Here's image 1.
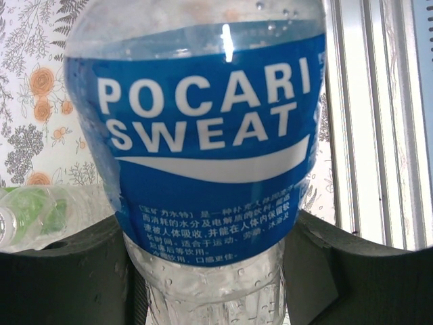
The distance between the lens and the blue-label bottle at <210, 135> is 5.5 centimetres.
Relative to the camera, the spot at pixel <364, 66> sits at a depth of 28.6 centimetres.
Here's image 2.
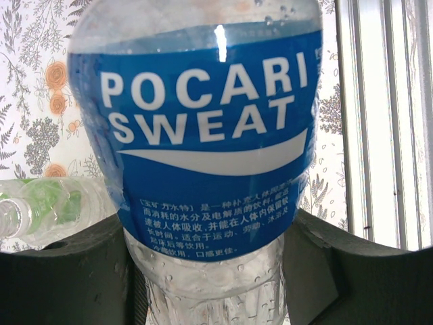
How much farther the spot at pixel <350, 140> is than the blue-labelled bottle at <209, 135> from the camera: 22.3 centimetres.
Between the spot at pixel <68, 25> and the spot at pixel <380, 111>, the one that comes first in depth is the spot at pixel <380, 111>.
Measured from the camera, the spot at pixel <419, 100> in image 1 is 27.4 centimetres away.
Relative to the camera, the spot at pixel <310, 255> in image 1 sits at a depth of 8.2 centimetres.
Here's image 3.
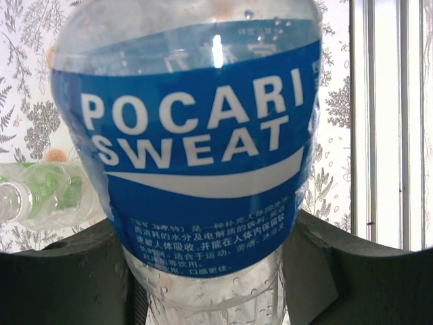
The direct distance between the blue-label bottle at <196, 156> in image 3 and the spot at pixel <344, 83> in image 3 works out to 27.4 centimetres.
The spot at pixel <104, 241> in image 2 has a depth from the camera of 7.8 centimetres.
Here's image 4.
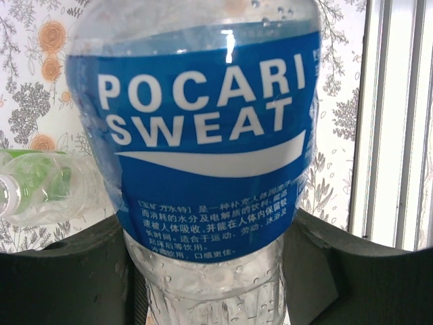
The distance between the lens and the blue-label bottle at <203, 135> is 5.4 centimetres.
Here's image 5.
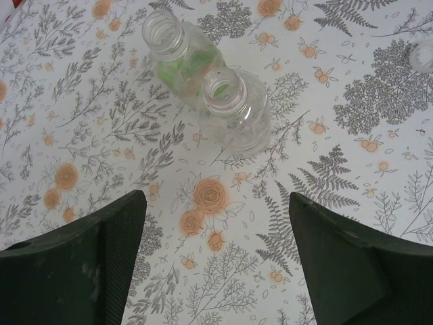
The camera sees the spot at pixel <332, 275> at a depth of 9.1 centimetres.
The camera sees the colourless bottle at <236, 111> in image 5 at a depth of 18.9 centimetres.
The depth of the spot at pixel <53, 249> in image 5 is 6.9 centimetres.
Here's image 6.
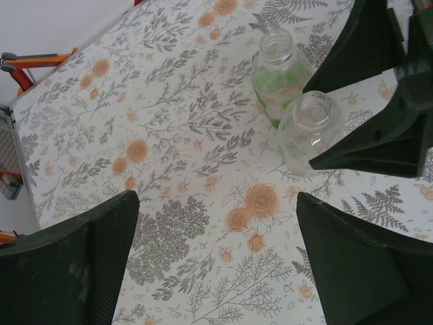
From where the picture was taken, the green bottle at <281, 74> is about 25.9 centimetres away.
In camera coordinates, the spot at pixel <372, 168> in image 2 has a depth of 27.3 centimetres.
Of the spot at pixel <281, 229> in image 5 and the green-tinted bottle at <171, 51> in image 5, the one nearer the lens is the green-tinted bottle at <171, 51> in image 5.
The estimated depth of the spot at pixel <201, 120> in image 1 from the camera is 5.4 centimetres.
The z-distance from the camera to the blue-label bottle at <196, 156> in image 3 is 5.5 centimetres.
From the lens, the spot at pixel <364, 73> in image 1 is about 28.6 centimetres away.
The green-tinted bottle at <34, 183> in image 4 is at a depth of 20.4 centimetres.
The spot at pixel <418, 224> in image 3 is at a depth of 26.1 centimetres.
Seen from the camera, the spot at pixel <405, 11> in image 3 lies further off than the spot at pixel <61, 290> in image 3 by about 20.5 centimetres.
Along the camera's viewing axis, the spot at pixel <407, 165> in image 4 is 26.4 centimetres out.
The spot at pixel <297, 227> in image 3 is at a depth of 9.4 centimetres.
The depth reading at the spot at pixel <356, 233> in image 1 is 28.2 centimetres.
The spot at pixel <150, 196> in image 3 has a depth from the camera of 6.0 centimetres.
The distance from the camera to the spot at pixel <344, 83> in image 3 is 27.6 centimetres.
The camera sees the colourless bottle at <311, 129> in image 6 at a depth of 22.9 centimetres.
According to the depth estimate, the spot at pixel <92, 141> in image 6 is 47.9 centimetres from the camera.
